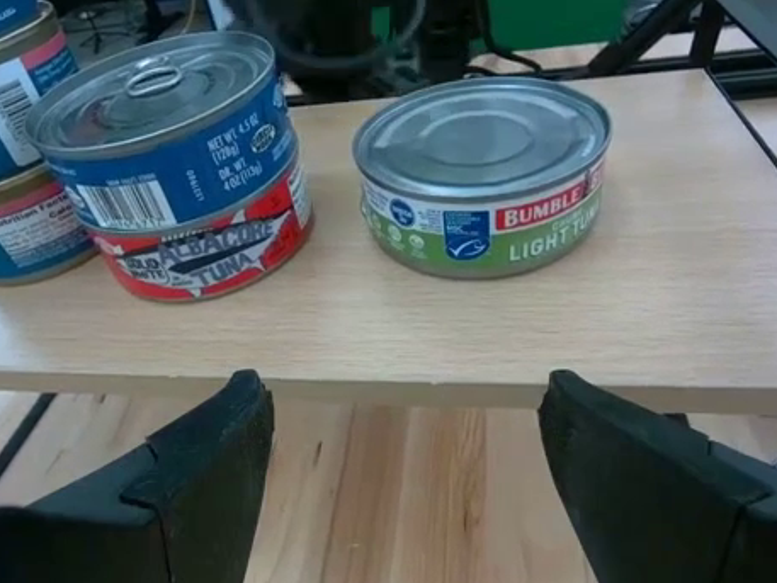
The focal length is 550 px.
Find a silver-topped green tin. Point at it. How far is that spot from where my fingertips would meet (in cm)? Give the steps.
Where the fingertips would meet: pixel (404, 400), depth ≈ 11.0 cm
Silver-topped green tin: pixel (487, 172), depth ≈ 16.5 cm
Forward = object depth − fingertip depth = 16.5 − 11.0 = 5.5 cm
Right of the fingertips ≈ 3.0 cm
Down from the fingertips ≈ -5.8 cm
Total distance = √(forward² + right² + down²) = √(5.5² + 3.0² + (-5.8)²) = 8.5 cm
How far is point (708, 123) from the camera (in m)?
0.231
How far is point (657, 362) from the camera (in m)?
0.142
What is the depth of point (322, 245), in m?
0.208
